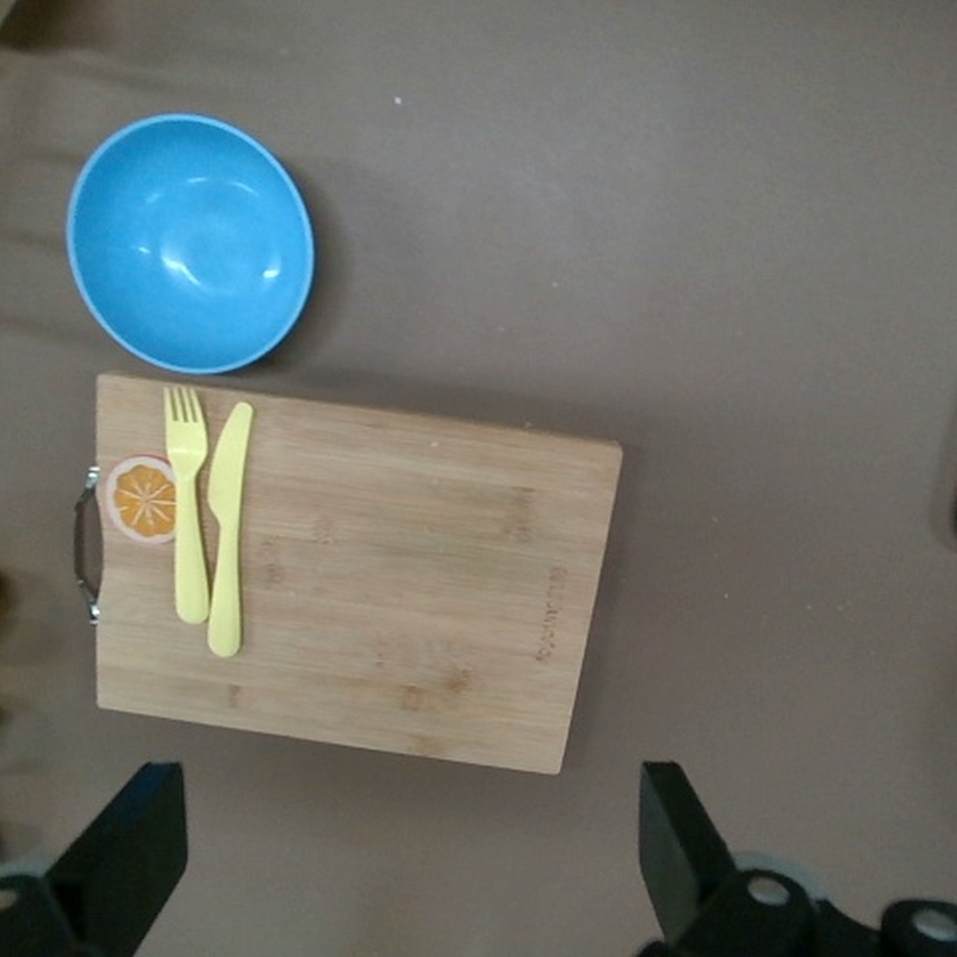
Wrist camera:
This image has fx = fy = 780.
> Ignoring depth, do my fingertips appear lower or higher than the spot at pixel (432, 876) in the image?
higher
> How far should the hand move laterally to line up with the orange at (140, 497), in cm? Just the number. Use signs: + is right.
-19.5
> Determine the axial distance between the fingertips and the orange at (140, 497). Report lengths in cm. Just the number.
32.9
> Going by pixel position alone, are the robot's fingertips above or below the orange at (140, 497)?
below
